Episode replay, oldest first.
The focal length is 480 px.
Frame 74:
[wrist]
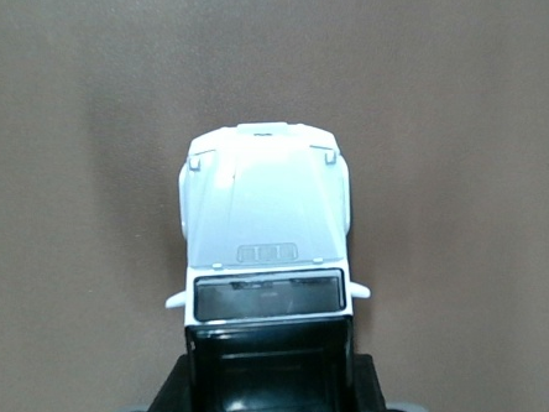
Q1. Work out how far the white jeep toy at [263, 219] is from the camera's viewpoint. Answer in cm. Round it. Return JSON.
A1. {"value_cm": 13}

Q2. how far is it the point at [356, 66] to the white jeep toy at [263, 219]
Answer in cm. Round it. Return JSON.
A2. {"value_cm": 7}

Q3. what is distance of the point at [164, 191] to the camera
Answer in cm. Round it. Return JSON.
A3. {"value_cm": 17}

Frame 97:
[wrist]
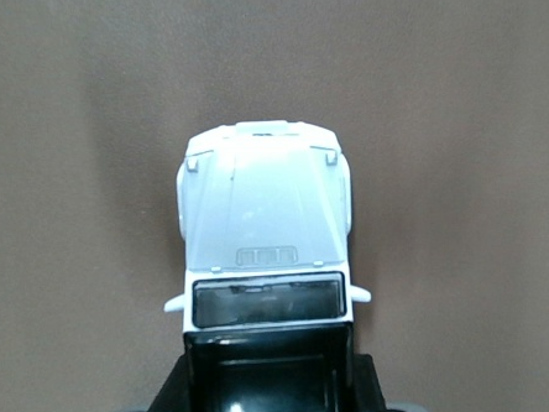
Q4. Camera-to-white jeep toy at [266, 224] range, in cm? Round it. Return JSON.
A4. {"value_cm": 13}

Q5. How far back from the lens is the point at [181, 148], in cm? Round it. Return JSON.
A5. {"value_cm": 16}

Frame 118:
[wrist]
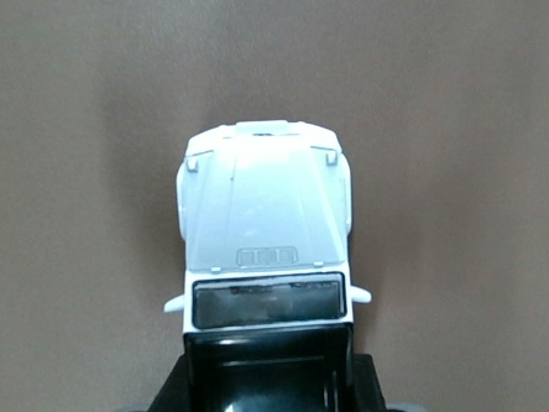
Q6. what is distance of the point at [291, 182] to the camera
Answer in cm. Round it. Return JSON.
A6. {"value_cm": 13}

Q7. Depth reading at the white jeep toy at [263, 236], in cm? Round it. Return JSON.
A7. {"value_cm": 13}

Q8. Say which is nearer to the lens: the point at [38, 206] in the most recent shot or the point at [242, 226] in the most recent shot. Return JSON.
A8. {"value": "point at [242, 226] in the most recent shot"}

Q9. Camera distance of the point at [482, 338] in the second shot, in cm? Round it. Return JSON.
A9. {"value_cm": 17}

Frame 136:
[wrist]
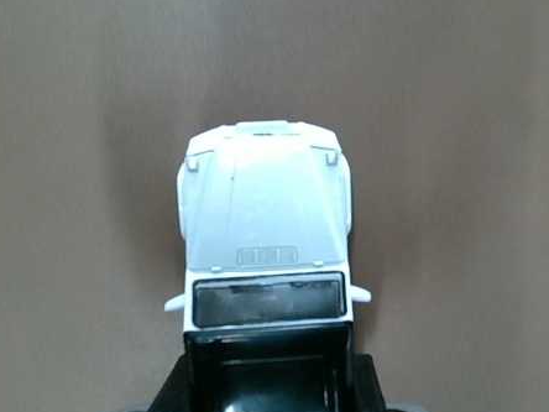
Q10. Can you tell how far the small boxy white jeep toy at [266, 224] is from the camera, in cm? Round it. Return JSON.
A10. {"value_cm": 13}

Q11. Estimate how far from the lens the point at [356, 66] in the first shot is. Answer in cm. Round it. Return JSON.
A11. {"value_cm": 16}

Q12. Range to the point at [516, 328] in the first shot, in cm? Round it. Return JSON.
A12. {"value_cm": 17}

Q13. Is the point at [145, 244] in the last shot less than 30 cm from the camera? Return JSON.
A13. {"value": true}

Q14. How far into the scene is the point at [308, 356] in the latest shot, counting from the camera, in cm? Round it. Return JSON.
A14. {"value_cm": 13}

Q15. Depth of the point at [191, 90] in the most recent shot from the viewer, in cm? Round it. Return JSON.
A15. {"value_cm": 16}

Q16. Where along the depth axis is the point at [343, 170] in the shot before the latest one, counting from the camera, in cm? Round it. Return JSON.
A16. {"value_cm": 14}

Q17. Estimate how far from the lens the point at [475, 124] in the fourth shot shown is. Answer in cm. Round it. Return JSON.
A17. {"value_cm": 16}

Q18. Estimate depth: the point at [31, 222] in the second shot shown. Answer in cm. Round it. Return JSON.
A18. {"value_cm": 17}

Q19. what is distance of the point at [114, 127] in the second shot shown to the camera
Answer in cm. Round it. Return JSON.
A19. {"value_cm": 16}

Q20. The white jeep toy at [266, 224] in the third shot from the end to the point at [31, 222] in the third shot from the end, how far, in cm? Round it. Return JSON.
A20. {"value_cm": 9}

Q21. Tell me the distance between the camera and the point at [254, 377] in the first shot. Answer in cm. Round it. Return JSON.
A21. {"value_cm": 13}

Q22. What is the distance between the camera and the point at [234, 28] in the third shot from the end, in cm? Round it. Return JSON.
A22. {"value_cm": 15}

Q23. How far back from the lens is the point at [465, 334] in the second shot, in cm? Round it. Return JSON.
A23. {"value_cm": 17}

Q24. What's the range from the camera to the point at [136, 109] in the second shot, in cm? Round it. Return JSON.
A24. {"value_cm": 16}

